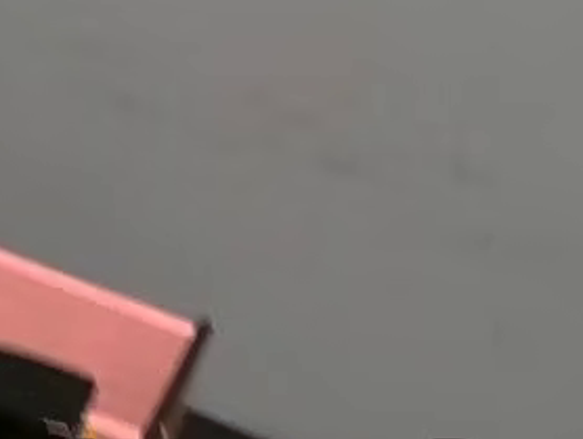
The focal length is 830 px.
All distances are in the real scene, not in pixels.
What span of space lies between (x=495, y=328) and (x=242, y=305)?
0.449 ft

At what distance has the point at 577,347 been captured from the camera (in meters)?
0.446

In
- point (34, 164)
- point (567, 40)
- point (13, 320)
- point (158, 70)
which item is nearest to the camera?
point (13, 320)

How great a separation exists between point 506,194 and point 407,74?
78 millimetres

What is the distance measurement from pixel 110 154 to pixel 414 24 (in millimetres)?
173

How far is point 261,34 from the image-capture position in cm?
40.8

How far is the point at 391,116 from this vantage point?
16.29 inches

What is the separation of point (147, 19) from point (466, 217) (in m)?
0.190

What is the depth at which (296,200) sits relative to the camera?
437 millimetres

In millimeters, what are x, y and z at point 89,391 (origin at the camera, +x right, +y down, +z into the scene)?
(-58, 49, 235)

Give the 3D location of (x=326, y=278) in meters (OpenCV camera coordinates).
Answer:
(0.018, 0.032, 0.451)

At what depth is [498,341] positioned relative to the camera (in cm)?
45.0

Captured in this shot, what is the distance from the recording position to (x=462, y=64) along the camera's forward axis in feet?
1.313

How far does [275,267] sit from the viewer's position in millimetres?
453

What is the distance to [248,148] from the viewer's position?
0.430 meters

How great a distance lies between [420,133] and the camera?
415mm

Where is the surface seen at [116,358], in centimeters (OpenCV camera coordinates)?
(-6.6, 5.2, 30.7)

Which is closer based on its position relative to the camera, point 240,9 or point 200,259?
point 240,9

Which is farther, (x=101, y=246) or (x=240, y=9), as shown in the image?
(x=101, y=246)

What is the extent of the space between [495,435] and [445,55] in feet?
0.705

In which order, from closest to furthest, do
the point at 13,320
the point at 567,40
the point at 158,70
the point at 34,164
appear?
1. the point at 13,320
2. the point at 567,40
3. the point at 158,70
4. the point at 34,164

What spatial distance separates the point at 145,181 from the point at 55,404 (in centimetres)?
23.2

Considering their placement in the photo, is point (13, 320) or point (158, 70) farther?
point (158, 70)
